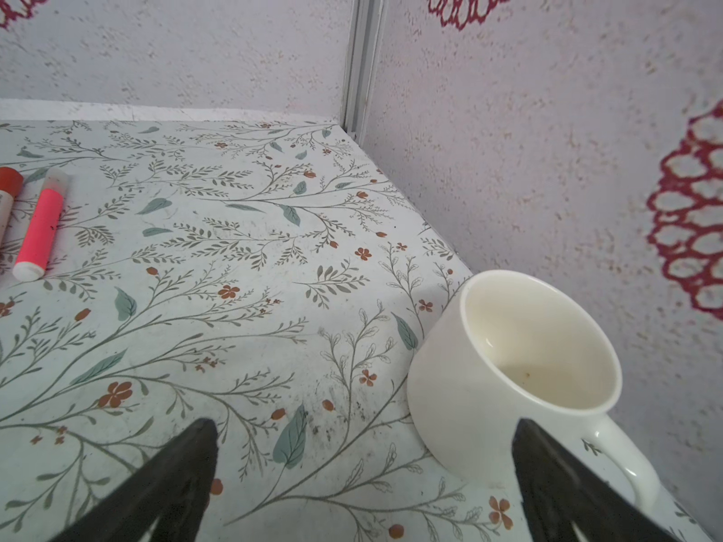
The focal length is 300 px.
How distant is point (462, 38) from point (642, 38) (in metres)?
0.187

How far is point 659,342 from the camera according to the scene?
234 mm

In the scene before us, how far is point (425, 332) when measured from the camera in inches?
9.93

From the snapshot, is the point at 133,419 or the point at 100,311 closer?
the point at 133,419

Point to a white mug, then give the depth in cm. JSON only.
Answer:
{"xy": [522, 357], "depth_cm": 21.2}

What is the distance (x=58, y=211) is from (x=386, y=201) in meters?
0.317

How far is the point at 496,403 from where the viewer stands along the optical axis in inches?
5.33

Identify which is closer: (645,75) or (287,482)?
(287,482)

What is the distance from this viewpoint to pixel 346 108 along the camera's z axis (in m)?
0.557

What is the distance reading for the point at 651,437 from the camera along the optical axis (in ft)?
0.823

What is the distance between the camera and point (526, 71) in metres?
0.287

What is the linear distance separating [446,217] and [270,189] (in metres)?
0.235

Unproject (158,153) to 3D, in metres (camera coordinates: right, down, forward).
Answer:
(-0.244, -0.133, 0.366)

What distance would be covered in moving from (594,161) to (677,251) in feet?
0.288

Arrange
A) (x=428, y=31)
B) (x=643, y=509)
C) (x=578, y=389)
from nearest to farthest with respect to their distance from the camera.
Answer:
(x=643, y=509)
(x=578, y=389)
(x=428, y=31)

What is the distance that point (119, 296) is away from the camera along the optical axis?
227 mm

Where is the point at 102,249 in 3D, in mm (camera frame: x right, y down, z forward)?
(-214, -17, 254)

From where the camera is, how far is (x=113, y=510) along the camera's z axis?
0.063 m
